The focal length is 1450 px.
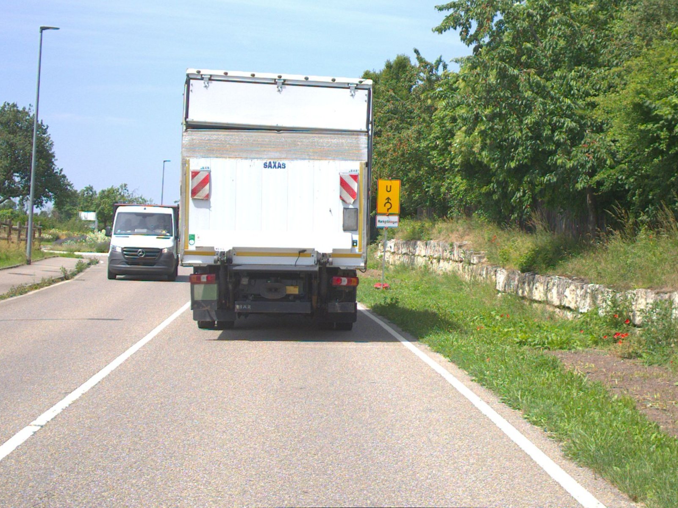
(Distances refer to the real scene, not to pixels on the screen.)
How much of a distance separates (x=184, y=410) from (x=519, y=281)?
2071 cm

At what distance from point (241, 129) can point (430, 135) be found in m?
31.9

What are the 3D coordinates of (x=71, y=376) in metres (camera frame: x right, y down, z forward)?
(-2.73, 1.25, 14.86)

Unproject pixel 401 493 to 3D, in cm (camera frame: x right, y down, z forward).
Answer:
(37, 140, 854)

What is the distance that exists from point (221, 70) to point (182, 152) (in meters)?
1.21

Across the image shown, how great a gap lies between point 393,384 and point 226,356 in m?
3.59

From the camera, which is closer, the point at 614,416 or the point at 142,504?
the point at 142,504

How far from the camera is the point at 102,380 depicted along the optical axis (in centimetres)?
1460

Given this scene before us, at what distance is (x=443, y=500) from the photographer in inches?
326

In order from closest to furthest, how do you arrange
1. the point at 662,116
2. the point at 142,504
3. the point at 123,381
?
the point at 142,504, the point at 123,381, the point at 662,116

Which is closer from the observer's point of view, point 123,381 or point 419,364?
point 123,381

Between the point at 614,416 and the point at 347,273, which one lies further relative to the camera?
the point at 347,273

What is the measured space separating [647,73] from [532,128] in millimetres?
3493

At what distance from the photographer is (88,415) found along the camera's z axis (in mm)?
11966

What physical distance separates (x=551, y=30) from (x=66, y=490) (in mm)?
22789

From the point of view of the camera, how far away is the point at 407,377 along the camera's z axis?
15.4 meters

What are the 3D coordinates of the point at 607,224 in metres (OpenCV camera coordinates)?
(5.46, -0.60, 29.44)

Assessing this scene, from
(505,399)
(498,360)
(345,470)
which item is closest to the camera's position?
(345,470)

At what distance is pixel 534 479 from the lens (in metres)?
9.08

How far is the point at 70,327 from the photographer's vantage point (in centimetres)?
2207

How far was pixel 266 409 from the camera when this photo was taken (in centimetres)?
1246

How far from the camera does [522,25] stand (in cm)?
2940

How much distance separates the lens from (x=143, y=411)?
12232mm
